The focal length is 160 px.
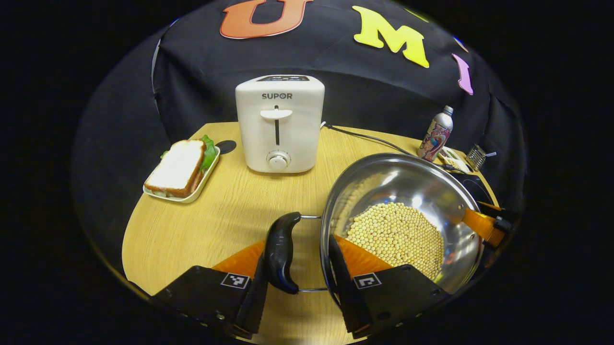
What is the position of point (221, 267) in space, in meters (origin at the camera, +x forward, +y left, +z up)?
(0.077, 0.059, -0.073)

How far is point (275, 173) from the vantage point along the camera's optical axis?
241mm

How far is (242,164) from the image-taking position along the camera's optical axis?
0.249 m

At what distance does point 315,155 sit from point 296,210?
0.316ft

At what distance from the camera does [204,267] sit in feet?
0.213

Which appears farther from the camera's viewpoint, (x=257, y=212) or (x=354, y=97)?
(x=354, y=97)

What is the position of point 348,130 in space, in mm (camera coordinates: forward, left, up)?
(398, -119, 145)

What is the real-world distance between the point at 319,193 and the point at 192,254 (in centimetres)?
20.1

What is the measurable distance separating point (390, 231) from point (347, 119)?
0.443 m

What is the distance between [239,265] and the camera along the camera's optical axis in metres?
0.085

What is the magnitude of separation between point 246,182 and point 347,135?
0.279m

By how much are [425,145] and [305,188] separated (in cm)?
34.5

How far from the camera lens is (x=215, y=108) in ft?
1.308

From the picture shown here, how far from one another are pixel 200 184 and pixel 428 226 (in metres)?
0.364

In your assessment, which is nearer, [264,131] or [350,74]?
[264,131]

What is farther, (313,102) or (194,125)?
(194,125)

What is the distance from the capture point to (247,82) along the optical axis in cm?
14.9

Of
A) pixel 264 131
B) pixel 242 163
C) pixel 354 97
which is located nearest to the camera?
pixel 264 131

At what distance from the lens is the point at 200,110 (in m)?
0.384

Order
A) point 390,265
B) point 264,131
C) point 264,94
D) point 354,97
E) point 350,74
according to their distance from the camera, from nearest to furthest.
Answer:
1. point 390,265
2. point 264,94
3. point 264,131
4. point 350,74
5. point 354,97

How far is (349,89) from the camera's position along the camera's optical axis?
0.412 meters

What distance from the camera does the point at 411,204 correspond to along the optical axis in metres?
0.210

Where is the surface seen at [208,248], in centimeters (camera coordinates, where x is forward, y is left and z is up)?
(13.3, 11.4, -9.7)
